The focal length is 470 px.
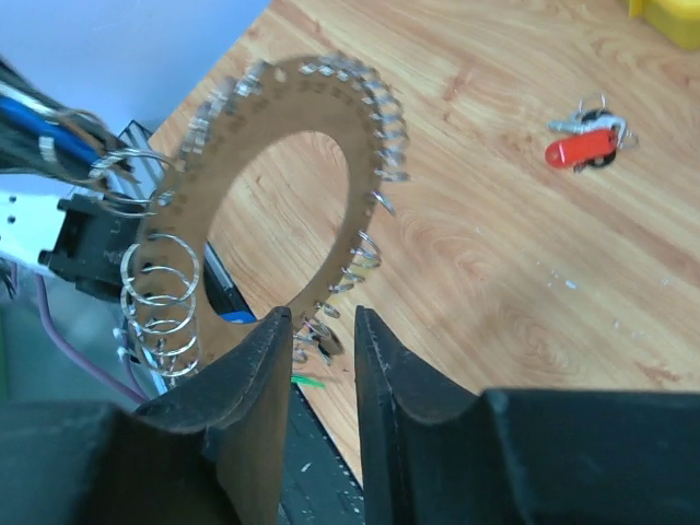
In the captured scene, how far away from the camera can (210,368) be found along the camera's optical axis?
0.092 metres

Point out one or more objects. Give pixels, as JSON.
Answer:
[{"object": "keyring", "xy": [182, 219]}]

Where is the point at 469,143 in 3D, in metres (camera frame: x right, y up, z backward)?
(0.102, 0.102, -0.408)

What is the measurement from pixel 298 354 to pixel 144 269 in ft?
0.931

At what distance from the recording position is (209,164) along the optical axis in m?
0.141

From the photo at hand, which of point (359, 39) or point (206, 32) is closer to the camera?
point (359, 39)

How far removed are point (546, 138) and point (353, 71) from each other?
10.45 inches

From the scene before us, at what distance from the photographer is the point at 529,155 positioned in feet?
1.248

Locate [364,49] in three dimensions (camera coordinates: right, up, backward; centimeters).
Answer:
(1.5, 22.8, -50.2)

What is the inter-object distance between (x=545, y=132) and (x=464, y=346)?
182 mm

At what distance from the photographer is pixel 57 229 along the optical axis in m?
0.366

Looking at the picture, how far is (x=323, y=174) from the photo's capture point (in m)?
0.471

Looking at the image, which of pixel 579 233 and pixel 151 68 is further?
pixel 151 68

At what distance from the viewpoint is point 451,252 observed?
38.4 centimetres

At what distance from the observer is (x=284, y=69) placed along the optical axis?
0.147 m

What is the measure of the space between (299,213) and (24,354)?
17.29 inches

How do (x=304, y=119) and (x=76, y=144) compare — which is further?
(x=304, y=119)

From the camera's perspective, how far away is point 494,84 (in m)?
0.416
